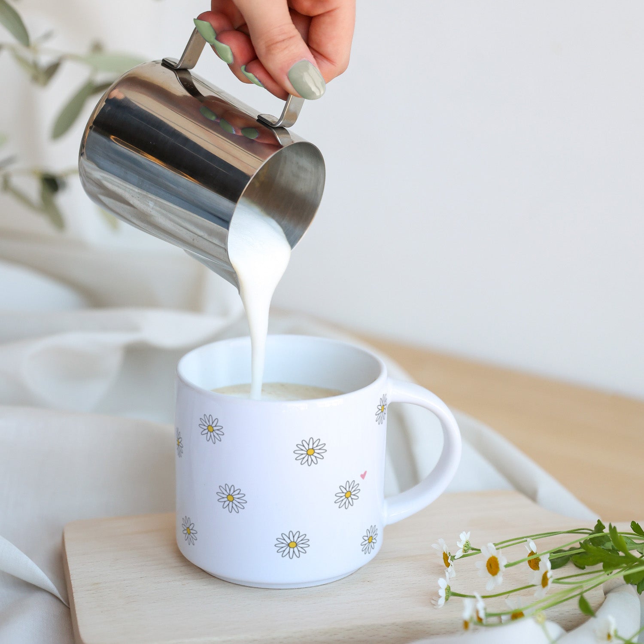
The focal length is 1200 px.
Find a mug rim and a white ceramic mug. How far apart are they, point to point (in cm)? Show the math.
Mug rim: at (283, 402), depth ≈ 47.1 cm
White ceramic mug: at (291, 463), depth ≈ 47.8 cm
Gap across the image ≈ 2.5 cm
Depth gap = 47.8 − 47.1 = 0.7 cm
Total distance = √(gap across the image² + depth gap²) = √(2.5² + 0.7²) = 2.6 cm
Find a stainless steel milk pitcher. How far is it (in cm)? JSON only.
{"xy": [196, 160], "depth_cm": 47.9}
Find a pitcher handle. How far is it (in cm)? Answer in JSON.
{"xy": [265, 119], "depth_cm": 49.2}
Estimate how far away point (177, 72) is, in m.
0.512
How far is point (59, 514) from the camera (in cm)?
57.2
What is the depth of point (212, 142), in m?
0.480
